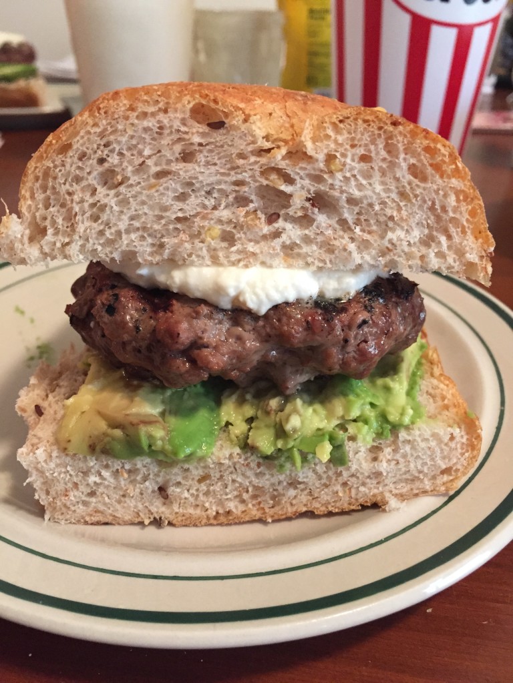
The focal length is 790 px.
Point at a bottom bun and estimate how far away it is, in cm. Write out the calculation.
Pixel: (242, 471)
Edge pixels: (30, 471), (475, 460)
Apparent size = √((475 - 30)² + (471 - 460)²) = 445 px
Physical size ≈ 11.7 cm
Depth = focal length × physical size / apparent size = 790 × 11.7 / 445 = 20.8 cm
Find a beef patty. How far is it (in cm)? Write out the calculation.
Pixel: (240, 333)
Edge pixels: (71, 322), (416, 336)
Apparent size = √((416 - 71)² + (336 - 322)²) = 345 px
Physical size ≈ 8.6 cm
Depth = focal length × physical size / apparent size = 790 × 8.6 / 345 = 19.7 cm
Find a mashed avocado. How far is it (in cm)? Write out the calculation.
Pixel: (244, 415)
Edge pixels: (60, 425), (419, 406)
Apparent size = √((419 - 60)² + (425 - 406)²) = 360 px
Physical size ≈ 9.4 cm
Depth = focal length × physical size / apparent size = 790 × 9.4 / 360 = 20.6 cm
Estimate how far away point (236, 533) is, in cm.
20.5
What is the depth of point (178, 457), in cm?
20.0
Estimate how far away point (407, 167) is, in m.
0.186
